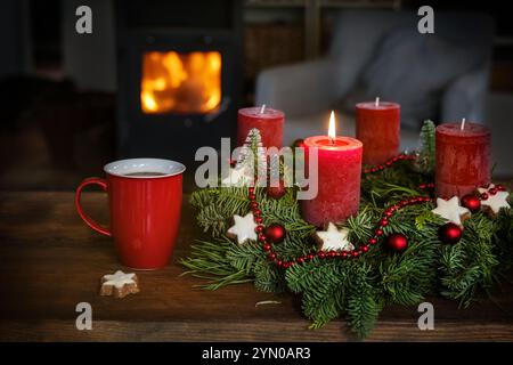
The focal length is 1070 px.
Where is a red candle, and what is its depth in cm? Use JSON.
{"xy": [334, 178], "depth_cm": 119.1}
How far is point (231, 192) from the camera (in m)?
1.27
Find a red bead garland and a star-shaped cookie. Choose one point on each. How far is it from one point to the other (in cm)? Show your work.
Red bead garland: pixel (371, 241), depth ≈ 118.0 cm
Star-shaped cookie: pixel (334, 238), depth ≈ 117.3 cm
Offset in the image plane ≈ 4.1 cm
Depth offset = 118.0 - 117.3 = 0.7 cm
Distance = √(offset in the image plane² + depth offset²) = √(4.1² + 0.7²) = 4.2 cm
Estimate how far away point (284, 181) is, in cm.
126.5
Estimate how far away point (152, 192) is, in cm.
119.5
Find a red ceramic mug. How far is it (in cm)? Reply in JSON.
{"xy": [140, 209], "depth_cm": 119.8}
